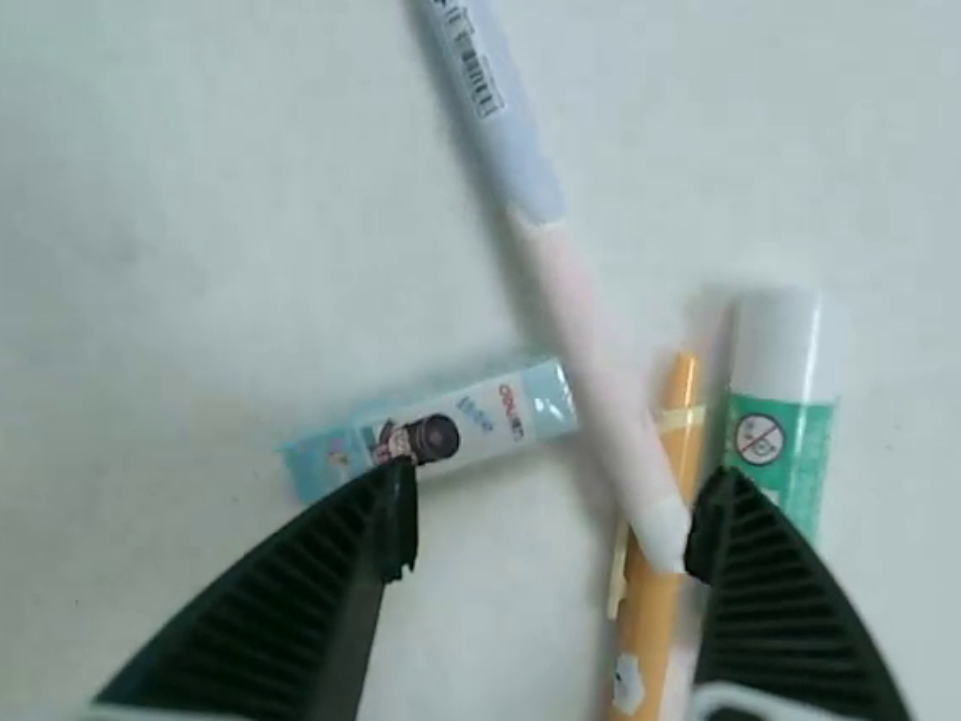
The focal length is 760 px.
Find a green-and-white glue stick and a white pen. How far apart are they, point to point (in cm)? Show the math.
Green-and-white glue stick: pixel (788, 330), depth ≈ 14.7 cm
White pen: pixel (471, 44), depth ≈ 15.1 cm
Gap in the image plane ≈ 8.4 cm
Depth gap = 15.1 − 14.7 = 0.4 cm
Distance = √(gap in the image plane² + depth gap²) = √(8.4² + 0.4²) = 8.4 cm
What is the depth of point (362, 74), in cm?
16.1
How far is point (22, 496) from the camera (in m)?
0.178
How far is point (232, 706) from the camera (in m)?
0.080
